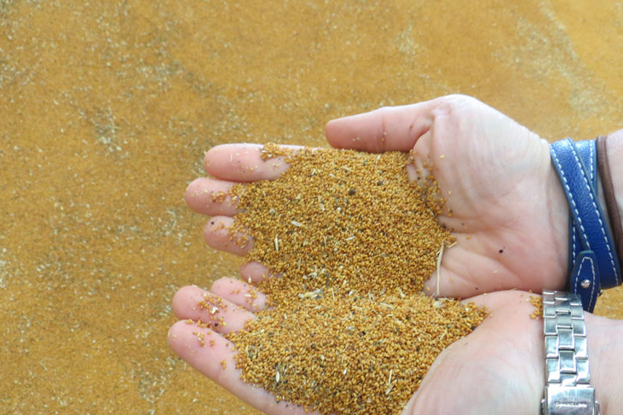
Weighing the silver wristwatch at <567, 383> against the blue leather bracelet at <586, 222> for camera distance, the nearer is the silver wristwatch.
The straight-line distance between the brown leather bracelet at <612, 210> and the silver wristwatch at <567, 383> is 9.3 centimeters.
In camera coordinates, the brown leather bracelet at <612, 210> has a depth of 36.6 centimeters.
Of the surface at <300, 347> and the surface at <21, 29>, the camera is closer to the surface at <300, 347>.
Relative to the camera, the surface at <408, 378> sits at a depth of 33.7 centimeters.
